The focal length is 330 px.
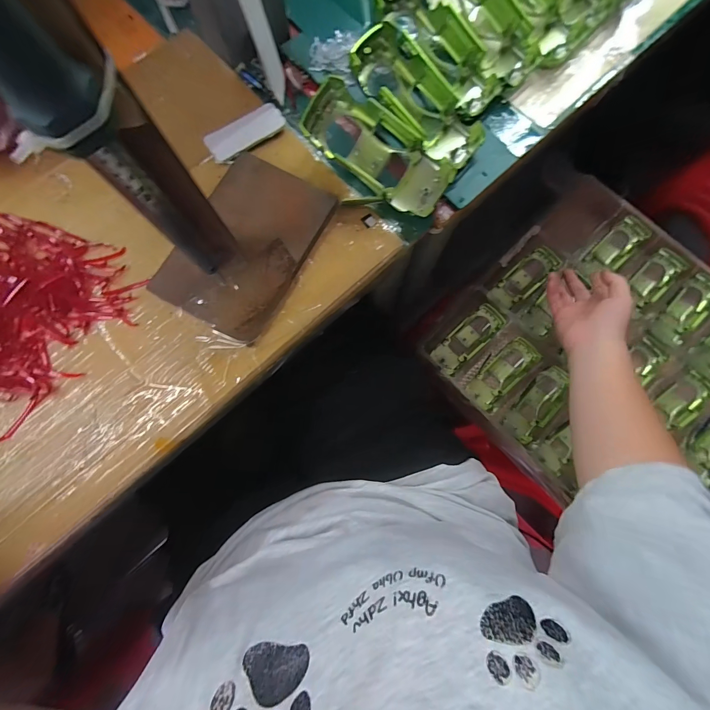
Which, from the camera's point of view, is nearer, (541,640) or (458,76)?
(541,640)

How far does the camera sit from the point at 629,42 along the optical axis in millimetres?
333

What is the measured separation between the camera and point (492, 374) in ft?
1.877

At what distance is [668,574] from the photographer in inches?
8.68

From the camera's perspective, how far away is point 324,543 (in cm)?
31.6

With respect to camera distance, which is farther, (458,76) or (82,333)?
(458,76)

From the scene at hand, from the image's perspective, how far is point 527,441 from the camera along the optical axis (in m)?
0.535

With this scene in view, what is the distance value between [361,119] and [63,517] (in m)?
0.400

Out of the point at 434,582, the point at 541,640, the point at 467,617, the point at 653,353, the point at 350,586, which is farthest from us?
the point at 653,353

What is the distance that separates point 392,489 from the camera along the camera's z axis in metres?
0.364

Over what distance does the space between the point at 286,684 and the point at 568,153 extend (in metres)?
1.158

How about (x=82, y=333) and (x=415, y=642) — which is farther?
(x=82, y=333)

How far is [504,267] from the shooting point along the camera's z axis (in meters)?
0.577

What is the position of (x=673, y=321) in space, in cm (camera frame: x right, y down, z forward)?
(57.6, -6.0, 59.5)

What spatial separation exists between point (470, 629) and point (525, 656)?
1.22 inches

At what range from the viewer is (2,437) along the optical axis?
25.9 cm

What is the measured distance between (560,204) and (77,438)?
31.92 inches

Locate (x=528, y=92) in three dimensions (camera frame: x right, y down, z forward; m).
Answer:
(0.170, -0.258, 0.323)

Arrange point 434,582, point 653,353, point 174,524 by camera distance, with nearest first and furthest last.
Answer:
1. point 434,582
2. point 174,524
3. point 653,353

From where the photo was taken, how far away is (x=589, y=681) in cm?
16.5

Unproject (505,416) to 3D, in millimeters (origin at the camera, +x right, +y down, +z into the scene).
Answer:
(254, 104, 557)

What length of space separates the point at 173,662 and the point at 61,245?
342mm

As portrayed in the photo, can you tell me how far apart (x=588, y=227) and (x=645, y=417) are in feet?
1.391
